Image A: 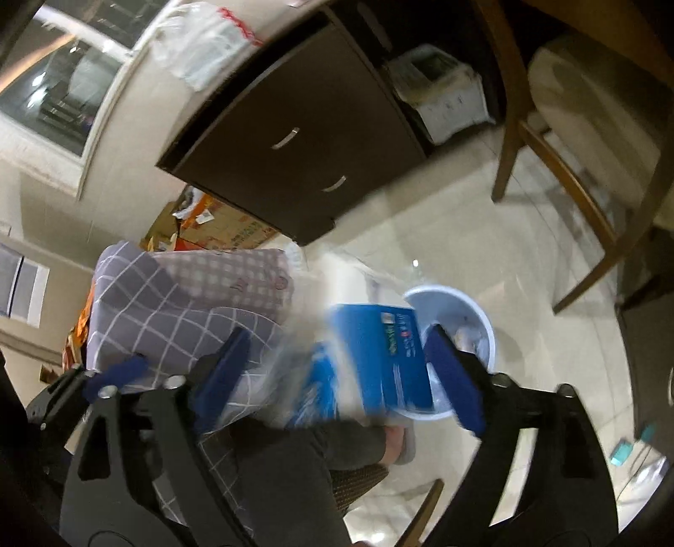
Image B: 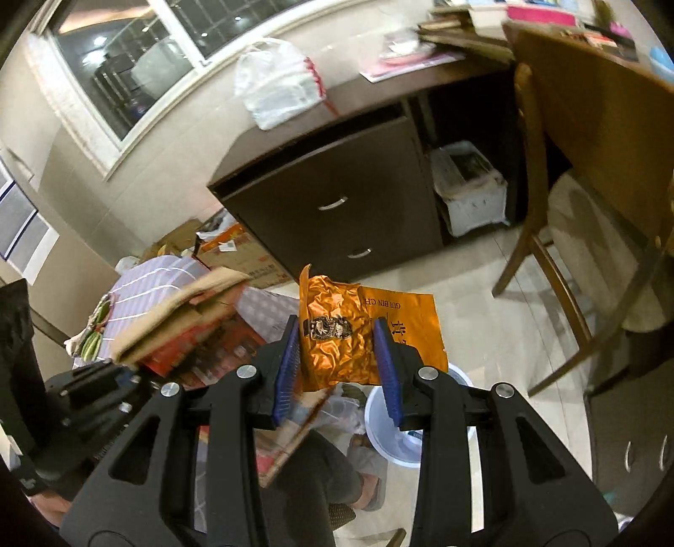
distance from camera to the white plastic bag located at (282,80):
24.1 inches
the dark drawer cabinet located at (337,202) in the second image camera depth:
28.1 inches
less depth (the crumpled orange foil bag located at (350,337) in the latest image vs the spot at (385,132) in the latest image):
The crumpled orange foil bag located at (350,337) in the latest image
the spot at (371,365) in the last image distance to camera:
4.3 inches
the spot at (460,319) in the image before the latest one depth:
22.8 inches
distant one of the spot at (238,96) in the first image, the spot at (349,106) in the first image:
The spot at (349,106) in the first image
